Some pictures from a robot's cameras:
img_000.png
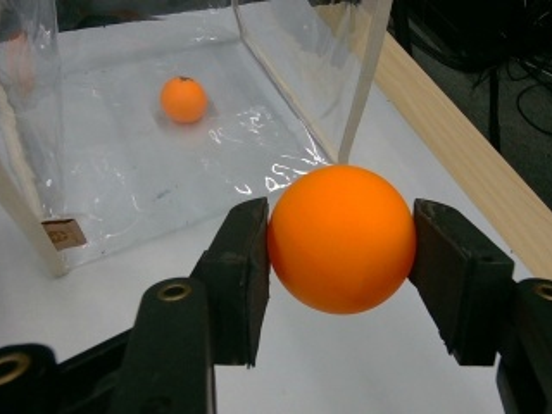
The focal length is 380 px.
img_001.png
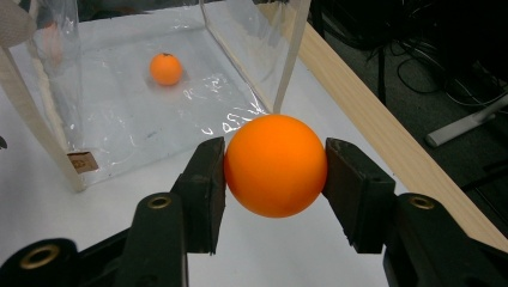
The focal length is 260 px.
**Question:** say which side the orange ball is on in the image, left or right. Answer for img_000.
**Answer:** Left.

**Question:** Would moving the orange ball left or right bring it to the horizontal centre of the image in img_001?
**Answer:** Right.

